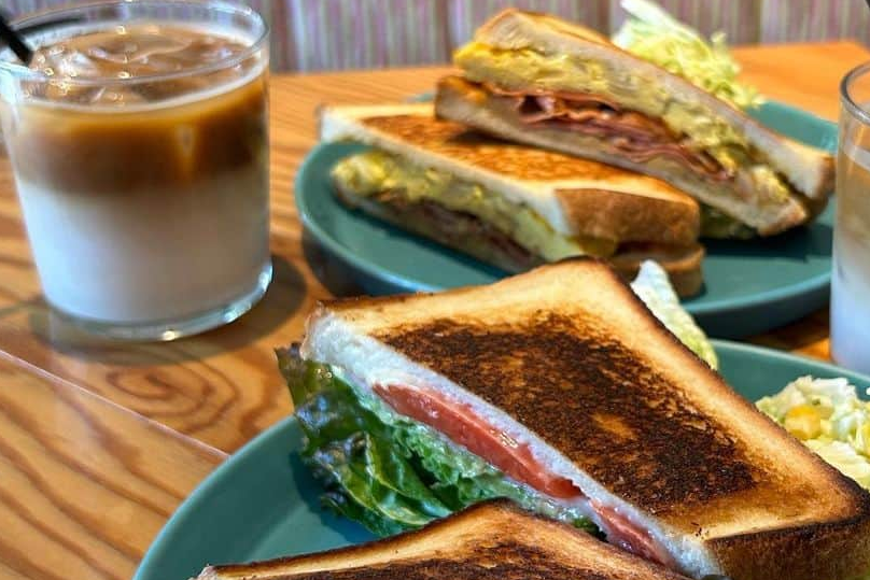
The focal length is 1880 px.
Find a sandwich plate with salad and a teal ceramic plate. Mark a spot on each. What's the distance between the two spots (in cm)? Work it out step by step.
Sandwich plate with salad: pixel (583, 172), depth ≈ 74.1 cm
Teal ceramic plate: pixel (728, 264), depth ≈ 72.9 cm
Offset across the image ≈ 6.7 cm
Depth offset = 74.1 − 72.9 = 1.2 cm
Straight-line distance = √(offset across the image² + depth offset²) = √(6.7² + 1.2²) = 6.8 cm
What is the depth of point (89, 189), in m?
0.628
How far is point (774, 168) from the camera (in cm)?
75.2
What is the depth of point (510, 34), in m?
0.790
